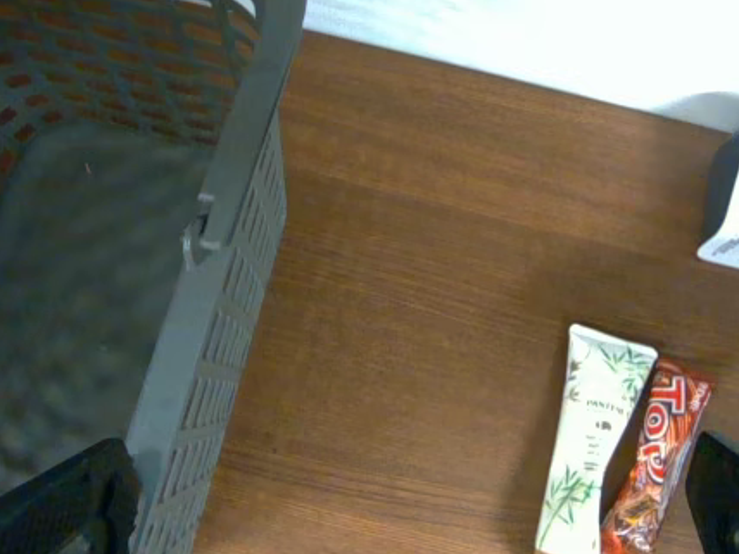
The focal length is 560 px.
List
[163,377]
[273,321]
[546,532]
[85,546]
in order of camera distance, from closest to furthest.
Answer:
[85,546] → [163,377] → [546,532] → [273,321]

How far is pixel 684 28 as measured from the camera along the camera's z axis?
438mm

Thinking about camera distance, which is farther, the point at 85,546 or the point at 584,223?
the point at 584,223

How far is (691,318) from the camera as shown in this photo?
0.50 metres

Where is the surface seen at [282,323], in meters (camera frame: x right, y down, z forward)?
(-0.076, 0.041, 0.505)

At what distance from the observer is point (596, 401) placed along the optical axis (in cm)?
46.0

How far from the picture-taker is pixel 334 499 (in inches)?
18.48

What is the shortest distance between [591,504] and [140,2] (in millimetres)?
477

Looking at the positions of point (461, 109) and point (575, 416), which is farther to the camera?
point (461, 109)

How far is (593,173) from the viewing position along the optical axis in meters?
0.53

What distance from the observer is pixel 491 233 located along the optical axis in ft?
1.71

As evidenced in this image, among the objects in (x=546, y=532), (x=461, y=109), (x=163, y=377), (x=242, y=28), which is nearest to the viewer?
(x=163, y=377)

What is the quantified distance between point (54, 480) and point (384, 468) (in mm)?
418

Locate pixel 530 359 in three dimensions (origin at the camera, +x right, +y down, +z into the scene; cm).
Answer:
(14.5, 7.4, 49.2)

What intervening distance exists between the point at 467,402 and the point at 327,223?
206 mm

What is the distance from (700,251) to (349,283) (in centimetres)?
33.1

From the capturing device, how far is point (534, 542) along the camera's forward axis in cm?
45.6

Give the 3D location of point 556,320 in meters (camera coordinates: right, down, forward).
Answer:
(0.171, 0.039, 0.500)

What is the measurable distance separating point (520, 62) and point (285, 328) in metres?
0.34

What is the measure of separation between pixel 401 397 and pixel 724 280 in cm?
32.6

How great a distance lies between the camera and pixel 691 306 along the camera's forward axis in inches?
19.65

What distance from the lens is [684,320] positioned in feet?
1.63

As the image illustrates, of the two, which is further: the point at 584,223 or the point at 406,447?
the point at 584,223
